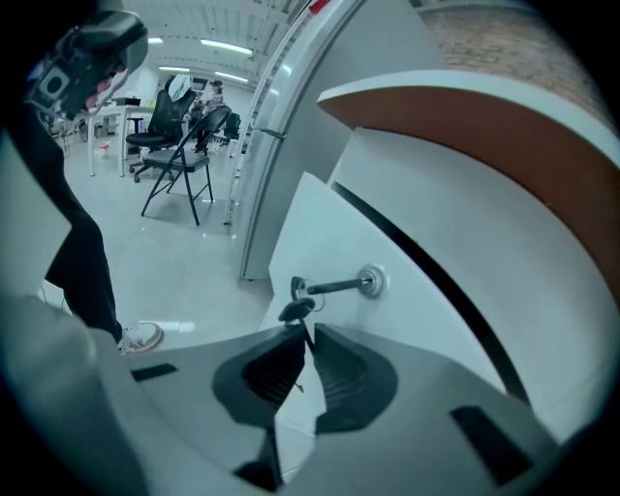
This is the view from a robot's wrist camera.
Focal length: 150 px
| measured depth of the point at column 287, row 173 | 44.8 centimeters. |
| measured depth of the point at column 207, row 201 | 114.2 centimeters. |
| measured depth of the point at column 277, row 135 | 34.9 centimeters. |
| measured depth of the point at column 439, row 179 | 7.6 centimeters. |
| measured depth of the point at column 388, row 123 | 9.9 centimeters. |
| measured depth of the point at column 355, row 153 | 15.3 centimeters. |
